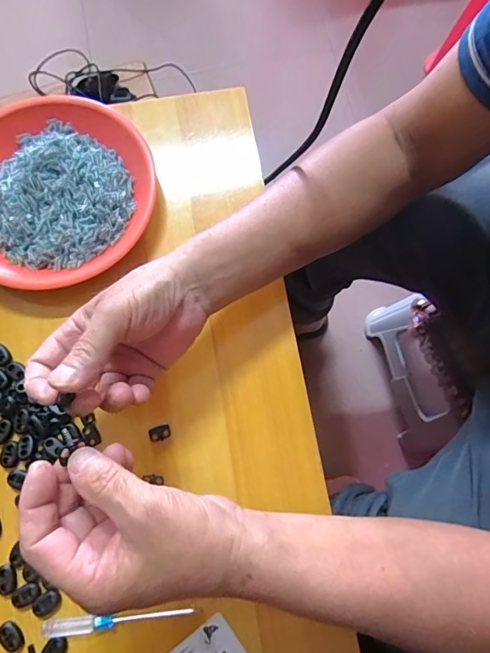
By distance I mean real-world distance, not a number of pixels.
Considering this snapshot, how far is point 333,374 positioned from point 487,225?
47.2 cm

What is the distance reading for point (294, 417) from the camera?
0.383 m

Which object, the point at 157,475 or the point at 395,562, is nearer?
the point at 395,562

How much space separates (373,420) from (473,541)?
56.9 cm

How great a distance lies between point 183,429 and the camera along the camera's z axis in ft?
1.235

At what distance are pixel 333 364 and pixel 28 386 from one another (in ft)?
2.253

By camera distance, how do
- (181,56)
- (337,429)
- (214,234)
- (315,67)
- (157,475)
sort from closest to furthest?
(214,234) < (157,475) < (337,429) < (315,67) < (181,56)

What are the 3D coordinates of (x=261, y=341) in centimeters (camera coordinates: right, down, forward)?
(1.6, 1.4, 39.5)

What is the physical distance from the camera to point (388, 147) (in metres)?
0.361

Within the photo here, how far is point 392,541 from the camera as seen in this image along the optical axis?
0.945 feet

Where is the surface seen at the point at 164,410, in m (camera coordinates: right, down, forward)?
(-0.071, 0.073, 0.378)

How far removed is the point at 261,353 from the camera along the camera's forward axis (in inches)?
15.43

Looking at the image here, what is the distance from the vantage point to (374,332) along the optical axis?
87.6 cm

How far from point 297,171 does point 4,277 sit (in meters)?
0.268

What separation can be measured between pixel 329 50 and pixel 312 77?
8.6 cm

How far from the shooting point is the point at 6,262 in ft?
1.308

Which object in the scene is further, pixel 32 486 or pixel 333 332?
pixel 333 332

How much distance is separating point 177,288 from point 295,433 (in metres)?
0.169

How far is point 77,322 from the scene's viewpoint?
30.6 cm

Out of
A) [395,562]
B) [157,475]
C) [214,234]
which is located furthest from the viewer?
[157,475]

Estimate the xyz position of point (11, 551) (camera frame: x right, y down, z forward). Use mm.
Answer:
(-188, 181, 349)

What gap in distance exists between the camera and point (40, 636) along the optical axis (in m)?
0.332

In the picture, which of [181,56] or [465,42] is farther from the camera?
[181,56]
